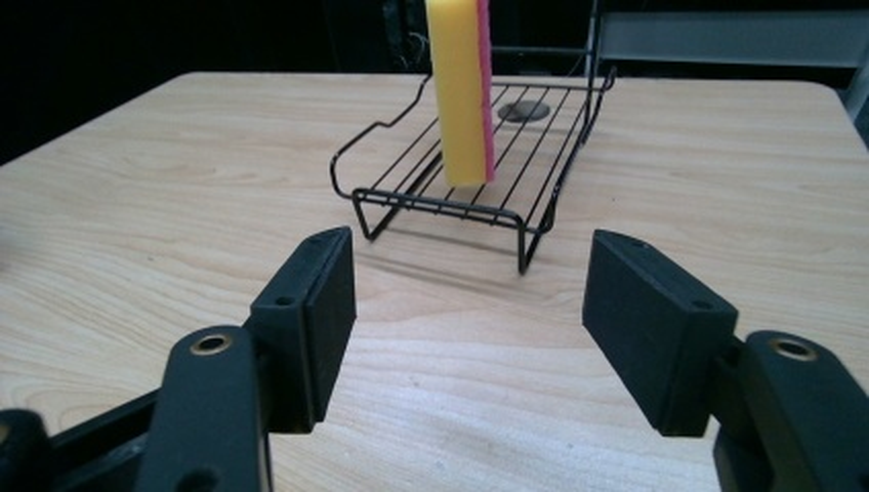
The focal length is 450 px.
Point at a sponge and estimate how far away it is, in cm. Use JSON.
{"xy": [458, 107], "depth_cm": 24.2}
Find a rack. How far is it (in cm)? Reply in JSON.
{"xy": [544, 117], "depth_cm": 40.5}
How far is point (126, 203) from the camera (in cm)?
39.4
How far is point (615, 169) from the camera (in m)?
0.33
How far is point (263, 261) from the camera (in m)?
0.30
